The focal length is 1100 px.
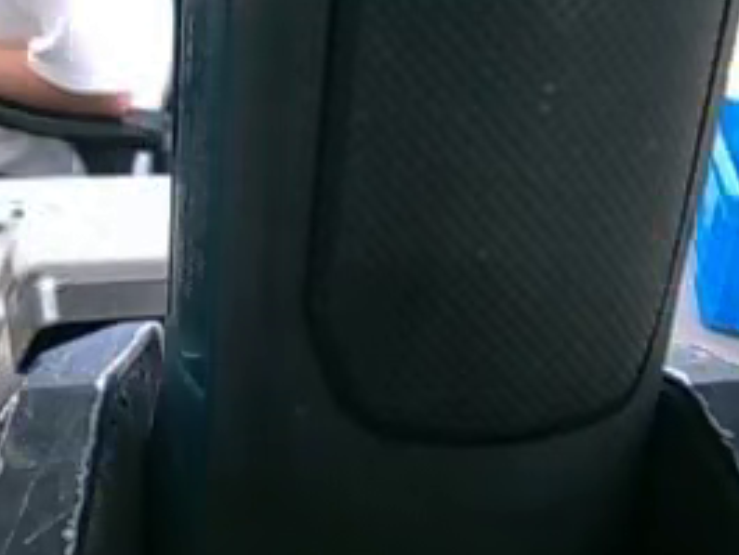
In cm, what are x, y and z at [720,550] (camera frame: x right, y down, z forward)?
(2.2, 1.7, 7.2)

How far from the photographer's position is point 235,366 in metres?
0.068

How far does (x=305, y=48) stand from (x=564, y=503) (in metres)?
0.034

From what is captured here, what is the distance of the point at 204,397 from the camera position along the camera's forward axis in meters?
0.071

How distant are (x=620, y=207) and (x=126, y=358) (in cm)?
3.8

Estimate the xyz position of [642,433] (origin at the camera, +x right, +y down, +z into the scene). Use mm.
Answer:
(18, 11, 76)

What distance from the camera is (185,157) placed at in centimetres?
6.9

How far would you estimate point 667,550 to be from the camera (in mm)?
79

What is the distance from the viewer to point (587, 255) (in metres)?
0.065

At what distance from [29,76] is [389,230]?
4.423 ft

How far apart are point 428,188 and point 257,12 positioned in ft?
0.044

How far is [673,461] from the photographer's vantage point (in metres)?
0.079

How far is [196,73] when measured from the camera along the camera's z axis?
6.5 cm

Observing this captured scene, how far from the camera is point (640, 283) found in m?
0.068

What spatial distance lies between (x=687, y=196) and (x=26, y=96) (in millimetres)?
1359

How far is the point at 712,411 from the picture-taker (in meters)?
0.076

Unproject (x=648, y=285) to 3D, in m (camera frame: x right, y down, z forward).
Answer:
(0.017, 0.000, 0.069)
